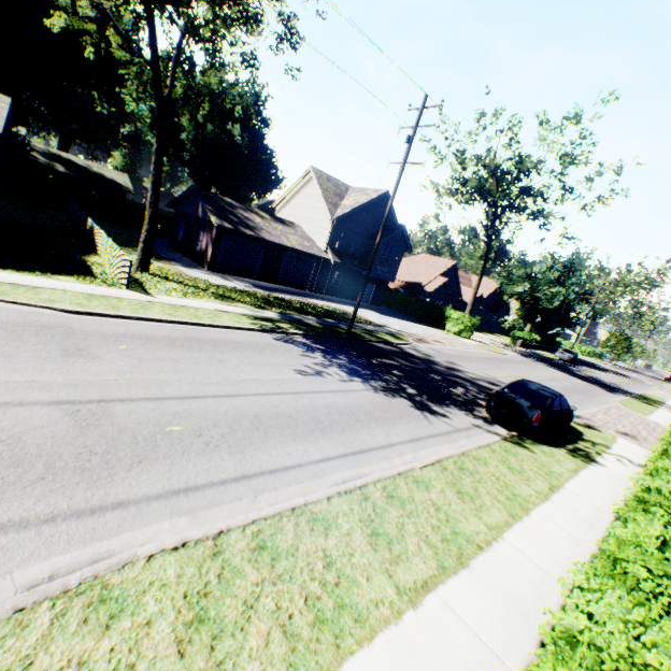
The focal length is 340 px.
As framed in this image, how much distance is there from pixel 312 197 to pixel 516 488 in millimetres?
31348

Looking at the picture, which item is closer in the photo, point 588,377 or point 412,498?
point 412,498

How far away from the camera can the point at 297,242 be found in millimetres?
29578

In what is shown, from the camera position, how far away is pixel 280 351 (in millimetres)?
12651

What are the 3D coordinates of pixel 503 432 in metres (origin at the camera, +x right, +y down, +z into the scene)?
(5.70, 3.28, 11.62)

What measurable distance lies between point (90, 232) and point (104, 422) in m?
21.6

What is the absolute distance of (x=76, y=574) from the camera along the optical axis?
3.49 meters

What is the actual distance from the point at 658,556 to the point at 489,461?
4886mm

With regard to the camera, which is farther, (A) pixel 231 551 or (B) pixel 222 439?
(B) pixel 222 439

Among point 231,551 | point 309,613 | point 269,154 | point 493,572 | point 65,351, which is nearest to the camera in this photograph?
point 309,613

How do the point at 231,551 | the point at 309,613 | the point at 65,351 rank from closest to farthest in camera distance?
1. the point at 309,613
2. the point at 231,551
3. the point at 65,351

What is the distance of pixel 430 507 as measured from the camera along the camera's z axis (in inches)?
248

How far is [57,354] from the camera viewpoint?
7650 mm

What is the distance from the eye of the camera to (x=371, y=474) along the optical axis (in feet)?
22.7

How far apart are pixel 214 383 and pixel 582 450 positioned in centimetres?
1248

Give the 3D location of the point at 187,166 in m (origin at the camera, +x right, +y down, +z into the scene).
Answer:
(-25.80, -29.60, 60.02)

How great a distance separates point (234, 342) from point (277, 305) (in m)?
8.90

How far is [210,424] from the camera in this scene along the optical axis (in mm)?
6870

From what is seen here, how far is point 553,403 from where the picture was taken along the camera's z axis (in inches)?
468

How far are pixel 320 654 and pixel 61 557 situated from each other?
2889 mm

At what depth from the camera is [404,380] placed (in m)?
14.0

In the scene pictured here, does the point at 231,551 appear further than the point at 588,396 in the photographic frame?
No

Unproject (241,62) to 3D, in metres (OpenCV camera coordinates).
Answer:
(-4.15, -12.05, 15.12)
